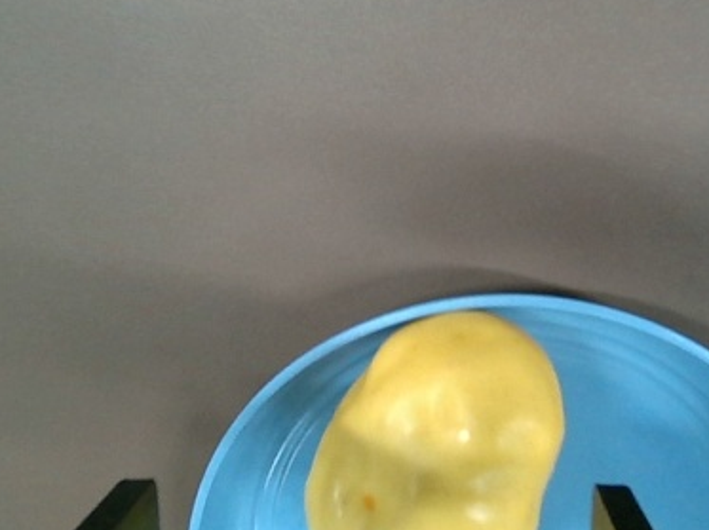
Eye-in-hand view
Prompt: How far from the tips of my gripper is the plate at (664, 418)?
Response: about 0.095 m

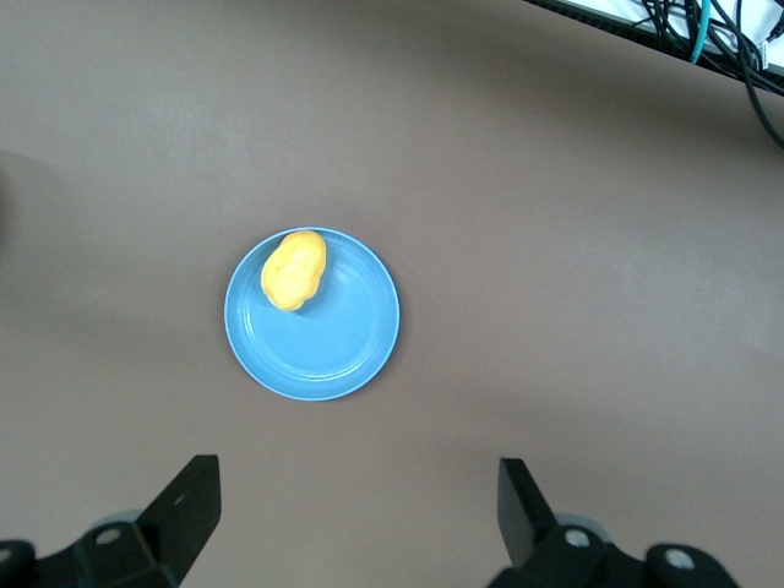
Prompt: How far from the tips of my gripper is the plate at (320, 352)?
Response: about 0.396 m

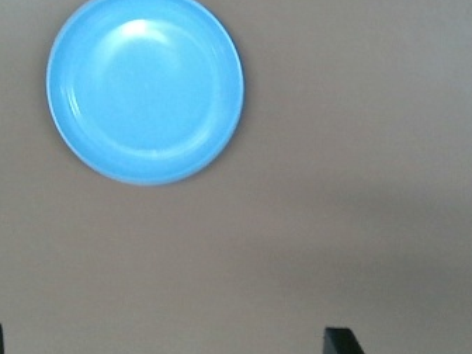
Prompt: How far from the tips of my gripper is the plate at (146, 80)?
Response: about 0.416 m

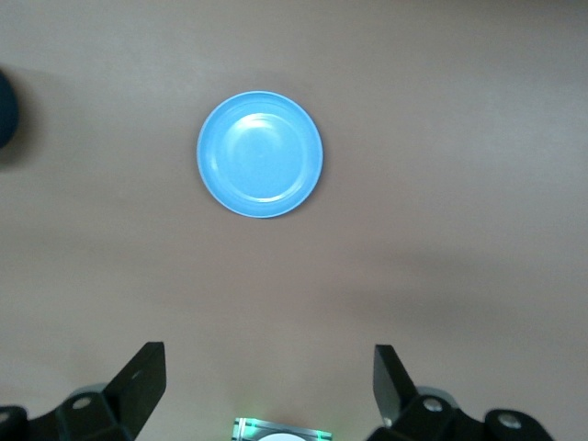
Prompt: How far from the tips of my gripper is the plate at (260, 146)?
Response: about 0.447 m

